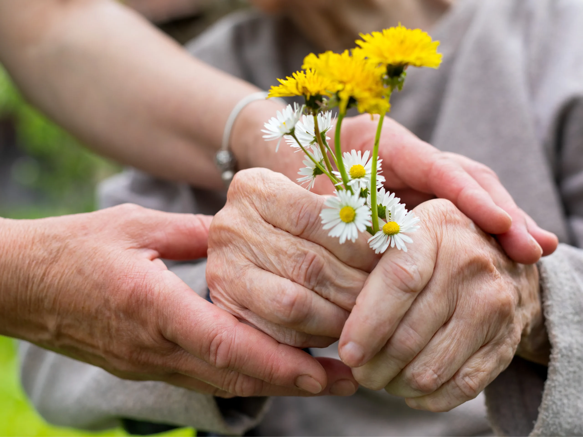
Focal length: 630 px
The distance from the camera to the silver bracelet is 381 mm.
